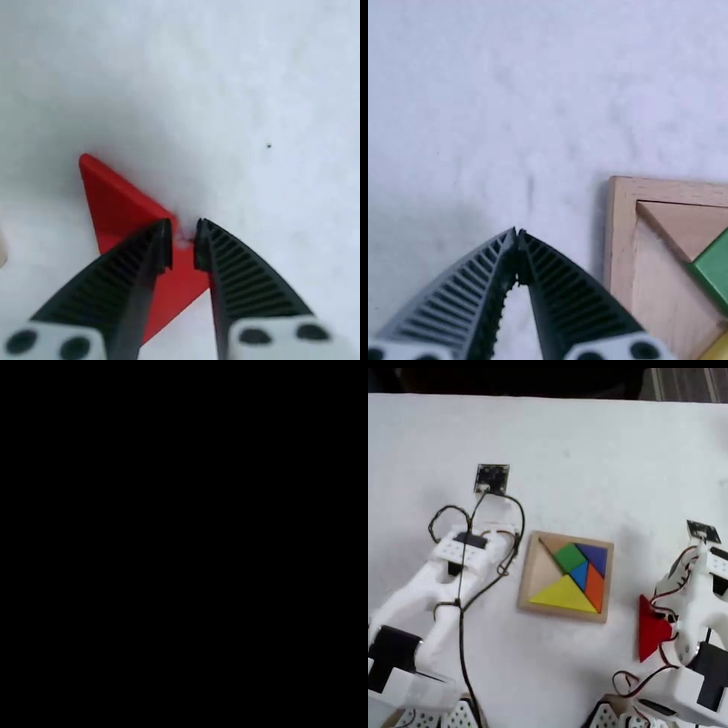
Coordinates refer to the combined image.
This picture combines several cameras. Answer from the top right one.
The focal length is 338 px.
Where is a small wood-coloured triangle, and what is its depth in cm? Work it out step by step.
Pixel: (687, 225)
Edge pixels: (686, 261), (690, 205)
Size in the image = √((690 - 686)² + (261 - 205)²) = 56 px
Actual size ≈ 2.3 cm
Depth = focal length × actual size / size in the image = 338 × 2.3 / 56 = 13.9 cm
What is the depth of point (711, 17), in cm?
16.1
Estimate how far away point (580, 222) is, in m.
0.147
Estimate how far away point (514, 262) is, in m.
0.117
